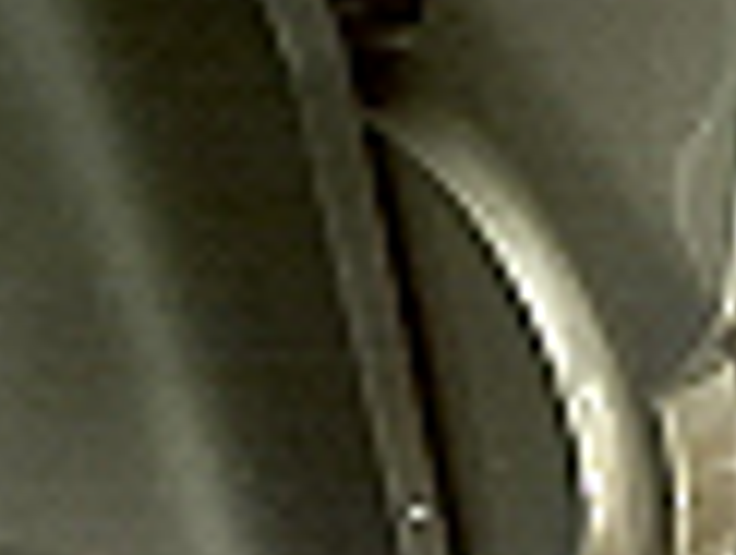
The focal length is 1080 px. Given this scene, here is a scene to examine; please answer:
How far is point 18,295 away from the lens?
0.693 feet

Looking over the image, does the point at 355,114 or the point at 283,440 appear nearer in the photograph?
the point at 355,114

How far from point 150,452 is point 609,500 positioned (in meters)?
0.10

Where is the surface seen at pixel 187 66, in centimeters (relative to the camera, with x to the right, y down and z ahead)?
(-3.1, -3.7, 19.6)

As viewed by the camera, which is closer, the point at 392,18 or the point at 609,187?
the point at 609,187

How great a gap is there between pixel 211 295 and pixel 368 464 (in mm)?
45

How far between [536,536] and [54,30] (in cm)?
12.8

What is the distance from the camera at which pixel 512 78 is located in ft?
0.54

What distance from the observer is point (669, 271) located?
15.3 cm

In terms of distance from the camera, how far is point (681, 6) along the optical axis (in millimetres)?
137

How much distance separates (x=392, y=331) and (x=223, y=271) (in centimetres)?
3.6

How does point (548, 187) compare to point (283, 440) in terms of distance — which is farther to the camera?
point (283, 440)

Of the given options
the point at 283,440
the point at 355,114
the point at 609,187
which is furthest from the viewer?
the point at 283,440

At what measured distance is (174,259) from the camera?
0.22 meters

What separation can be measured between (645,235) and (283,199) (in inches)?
2.72

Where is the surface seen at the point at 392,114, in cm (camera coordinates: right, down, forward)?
(0.5, -2.8, 18.9)

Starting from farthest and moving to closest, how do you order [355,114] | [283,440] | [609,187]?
1. [283,440]
2. [355,114]
3. [609,187]

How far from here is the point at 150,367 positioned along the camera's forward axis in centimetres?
22.4

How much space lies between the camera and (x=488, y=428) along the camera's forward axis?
0.20 meters

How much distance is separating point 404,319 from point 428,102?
0.05 meters

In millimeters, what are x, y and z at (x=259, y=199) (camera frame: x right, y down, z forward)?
(-19, -14, 199)

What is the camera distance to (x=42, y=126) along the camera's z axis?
20.7 centimetres

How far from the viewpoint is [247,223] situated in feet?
0.67
